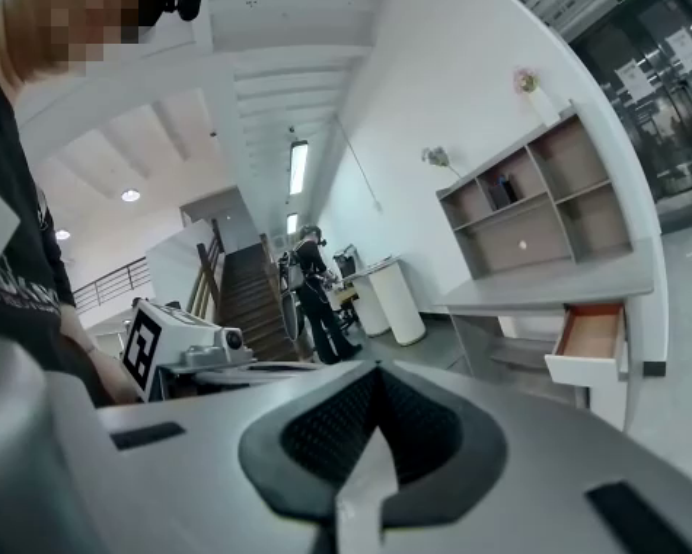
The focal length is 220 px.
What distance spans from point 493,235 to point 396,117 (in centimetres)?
97.9

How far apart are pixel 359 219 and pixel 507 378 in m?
2.00

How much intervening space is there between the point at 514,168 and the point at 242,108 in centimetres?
191.8

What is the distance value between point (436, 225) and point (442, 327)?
2.539 ft

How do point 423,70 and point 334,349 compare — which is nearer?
point 423,70

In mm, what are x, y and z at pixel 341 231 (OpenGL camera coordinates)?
(-68, 644, -3062)

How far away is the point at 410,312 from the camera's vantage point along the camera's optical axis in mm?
1567

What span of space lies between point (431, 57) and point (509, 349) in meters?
1.53

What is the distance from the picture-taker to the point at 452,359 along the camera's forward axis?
110.2 cm

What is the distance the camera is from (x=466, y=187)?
35.80 inches

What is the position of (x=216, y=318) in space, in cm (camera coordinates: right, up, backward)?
(-206.4, -67.7, -332.9)

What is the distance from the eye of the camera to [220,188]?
16.038 feet

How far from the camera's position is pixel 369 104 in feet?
4.54

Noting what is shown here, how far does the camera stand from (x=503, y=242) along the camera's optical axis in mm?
873

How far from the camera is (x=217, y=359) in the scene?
0.14 meters

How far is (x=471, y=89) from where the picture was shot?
26.74 inches

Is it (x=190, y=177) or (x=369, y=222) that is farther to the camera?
(x=190, y=177)

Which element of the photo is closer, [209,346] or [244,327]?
[209,346]

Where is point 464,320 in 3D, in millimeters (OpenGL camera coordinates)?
(539, -209, -926)

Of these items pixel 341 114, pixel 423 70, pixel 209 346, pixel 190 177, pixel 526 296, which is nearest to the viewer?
pixel 209 346

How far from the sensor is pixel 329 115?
1875 mm

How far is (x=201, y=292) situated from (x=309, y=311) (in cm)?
234.8

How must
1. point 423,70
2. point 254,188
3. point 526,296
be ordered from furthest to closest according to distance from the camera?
1. point 254,188
2. point 423,70
3. point 526,296
